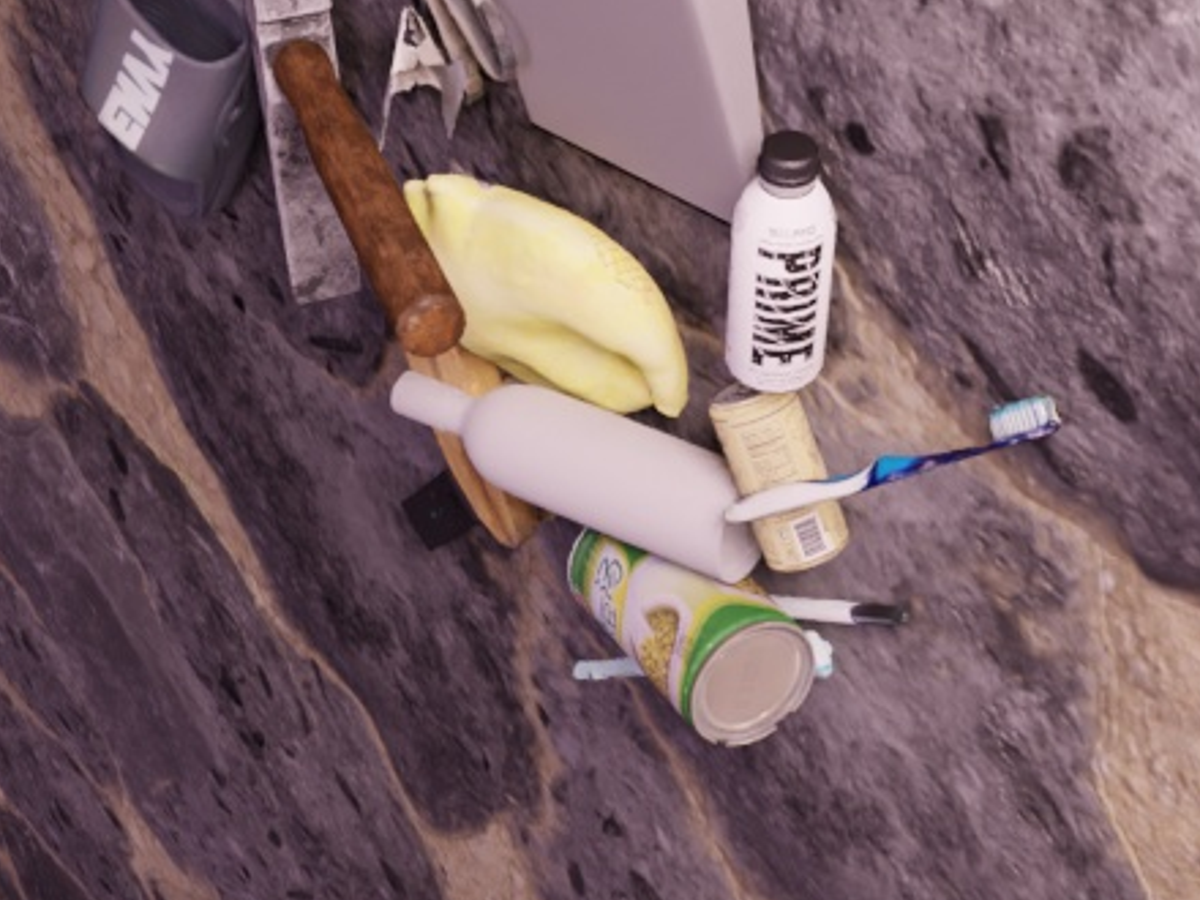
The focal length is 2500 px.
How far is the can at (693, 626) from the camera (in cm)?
115.9
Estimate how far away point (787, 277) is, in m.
0.977
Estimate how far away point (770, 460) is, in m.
1.060
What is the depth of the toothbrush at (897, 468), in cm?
100.0
